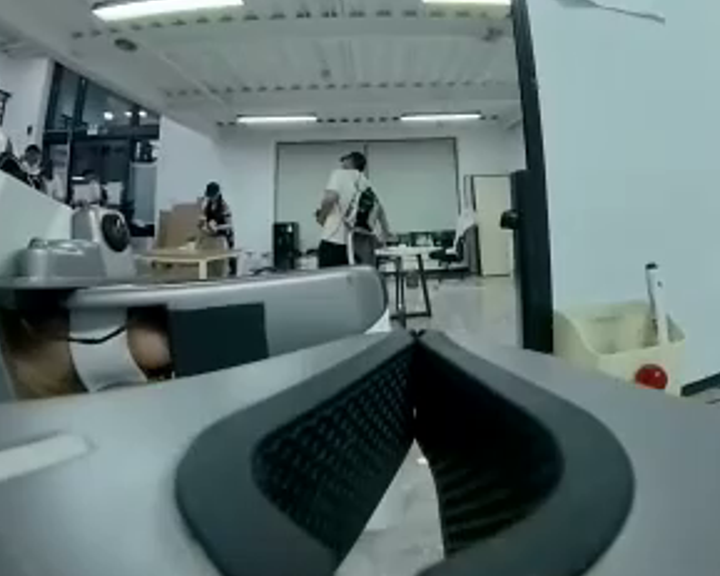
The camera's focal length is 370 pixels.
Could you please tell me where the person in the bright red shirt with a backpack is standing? Near the middle, but their shirt is white.
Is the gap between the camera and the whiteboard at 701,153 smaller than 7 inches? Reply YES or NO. NO
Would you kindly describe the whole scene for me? This is a bright indoor workspace with white walls, ceiling lights and several people in the background, one of them wearing a backpack. There are tables and a chair further back, and a cream container holding a pen-like object on the right. Dark gripper fingers and smooth grey surfaces fill the foreground.
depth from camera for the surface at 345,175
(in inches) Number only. 117.6
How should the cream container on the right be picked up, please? Gently by its rim, keeping it upright.
